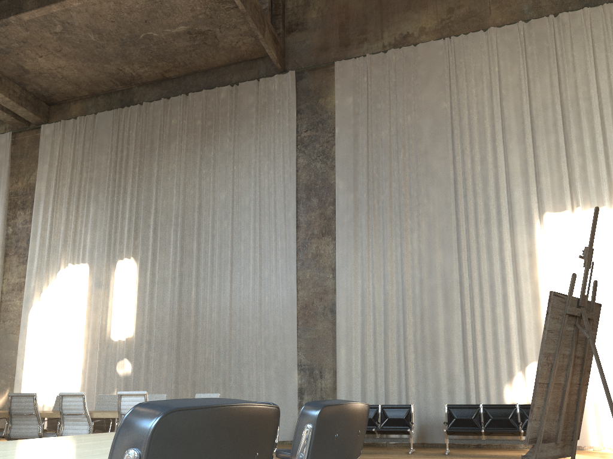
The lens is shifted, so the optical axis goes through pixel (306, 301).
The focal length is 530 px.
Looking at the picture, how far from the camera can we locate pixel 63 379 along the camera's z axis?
43.2 feet

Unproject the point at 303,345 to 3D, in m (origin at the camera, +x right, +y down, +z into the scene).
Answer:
(-0.07, 0.97, 11.44)

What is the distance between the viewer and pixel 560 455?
137 inches

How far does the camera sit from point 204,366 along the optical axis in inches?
470

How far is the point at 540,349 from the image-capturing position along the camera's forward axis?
320 centimetres

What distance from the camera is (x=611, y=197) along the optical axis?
32.4 ft

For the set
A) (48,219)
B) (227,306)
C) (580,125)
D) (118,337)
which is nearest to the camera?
(580,125)

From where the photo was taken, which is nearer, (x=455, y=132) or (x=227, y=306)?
(x=455, y=132)

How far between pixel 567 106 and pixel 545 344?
29.6 feet

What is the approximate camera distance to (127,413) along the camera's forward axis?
0.98 metres

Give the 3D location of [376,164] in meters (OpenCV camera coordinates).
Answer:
(1.53, -2.97, 11.47)

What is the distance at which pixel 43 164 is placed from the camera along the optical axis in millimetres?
14670

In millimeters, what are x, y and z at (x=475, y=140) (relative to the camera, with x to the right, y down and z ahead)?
(3475, -3300, 10848)

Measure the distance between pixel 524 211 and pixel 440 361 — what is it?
3381 millimetres

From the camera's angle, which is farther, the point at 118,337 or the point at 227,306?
the point at 118,337

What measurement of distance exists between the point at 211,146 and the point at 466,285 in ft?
23.0

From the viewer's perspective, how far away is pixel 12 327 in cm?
1420

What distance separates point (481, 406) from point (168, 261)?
7842 millimetres

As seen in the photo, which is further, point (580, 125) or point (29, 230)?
point (29, 230)

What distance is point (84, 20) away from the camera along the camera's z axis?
466 inches

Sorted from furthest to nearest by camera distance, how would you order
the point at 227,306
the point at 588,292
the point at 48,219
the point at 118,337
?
the point at 48,219 → the point at 118,337 → the point at 227,306 → the point at 588,292

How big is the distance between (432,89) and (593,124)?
3.28 m

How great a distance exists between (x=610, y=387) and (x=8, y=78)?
15897 millimetres
